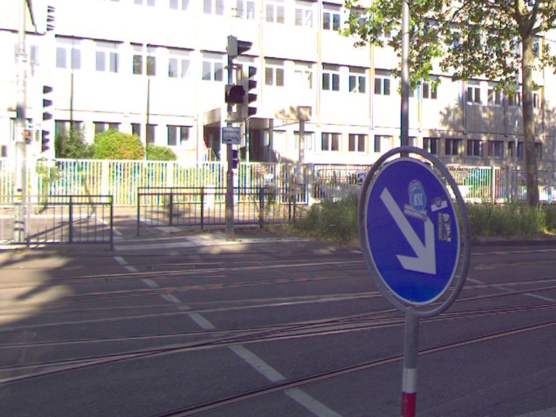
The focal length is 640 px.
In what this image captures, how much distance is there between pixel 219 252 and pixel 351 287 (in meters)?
4.20

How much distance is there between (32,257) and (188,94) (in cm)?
3615

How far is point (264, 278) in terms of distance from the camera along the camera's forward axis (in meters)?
9.51

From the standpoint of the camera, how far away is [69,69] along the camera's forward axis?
44094 millimetres

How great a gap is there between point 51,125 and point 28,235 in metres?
32.0

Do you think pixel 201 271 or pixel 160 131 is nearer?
pixel 201 271

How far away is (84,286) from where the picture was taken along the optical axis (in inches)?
354

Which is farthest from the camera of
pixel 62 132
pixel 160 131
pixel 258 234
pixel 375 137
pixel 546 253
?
pixel 375 137

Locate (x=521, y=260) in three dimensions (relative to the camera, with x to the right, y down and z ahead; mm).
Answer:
(4438, 927, 11206)

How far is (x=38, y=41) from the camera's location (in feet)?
143

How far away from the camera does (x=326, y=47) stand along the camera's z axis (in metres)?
49.9

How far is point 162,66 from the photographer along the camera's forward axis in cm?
4625

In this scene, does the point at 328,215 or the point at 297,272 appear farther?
the point at 328,215

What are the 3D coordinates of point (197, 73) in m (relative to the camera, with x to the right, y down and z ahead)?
(-5.62, -9.28, 46.88)

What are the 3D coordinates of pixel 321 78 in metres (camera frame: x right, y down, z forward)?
(4.11, -11.76, 59.66)

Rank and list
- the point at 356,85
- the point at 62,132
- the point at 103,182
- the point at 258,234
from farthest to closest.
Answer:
1. the point at 356,85
2. the point at 62,132
3. the point at 103,182
4. the point at 258,234

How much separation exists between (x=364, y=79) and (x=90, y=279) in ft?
146

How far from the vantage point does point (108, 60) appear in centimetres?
5267

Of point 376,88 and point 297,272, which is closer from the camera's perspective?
point 297,272

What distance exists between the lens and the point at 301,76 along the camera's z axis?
163 feet

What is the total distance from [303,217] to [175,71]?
3339cm

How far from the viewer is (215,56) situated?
171ft

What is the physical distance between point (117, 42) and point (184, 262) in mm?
37175
